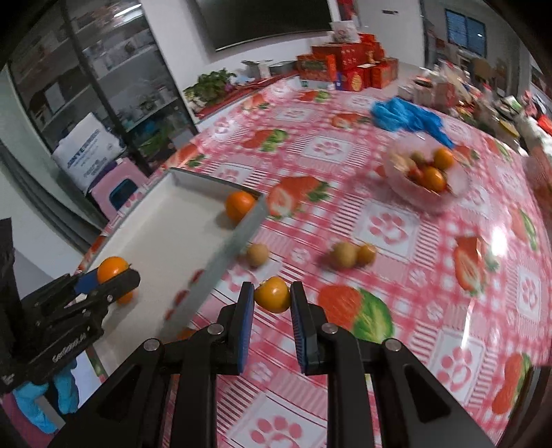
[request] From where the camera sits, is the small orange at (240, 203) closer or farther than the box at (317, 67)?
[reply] Closer.
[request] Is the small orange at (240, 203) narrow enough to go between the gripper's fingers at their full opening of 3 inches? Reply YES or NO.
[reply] YES.
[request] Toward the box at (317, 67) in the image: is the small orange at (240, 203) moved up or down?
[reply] Up.
